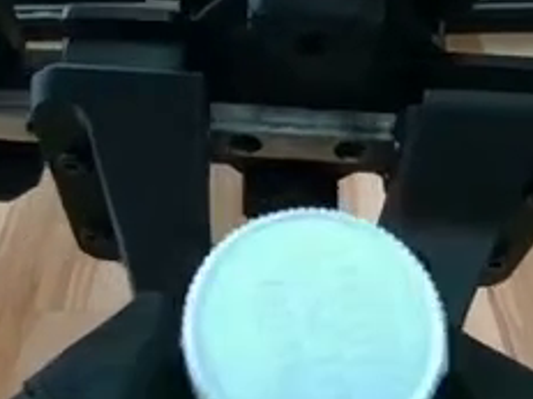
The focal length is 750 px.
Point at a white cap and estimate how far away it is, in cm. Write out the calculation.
Position in the image: (314, 335)
Endpoints: (183, 342), (446, 342)
Size in pixels = 446 − 183 = 263 px
True size ≈ 2.7 cm
Depth = focal length × true size ÷ size in pixels = 750 × 2.7 ÷ 263 = 7.7 cm
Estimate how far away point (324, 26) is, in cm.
12.5
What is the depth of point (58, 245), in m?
0.401
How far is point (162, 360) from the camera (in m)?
0.089
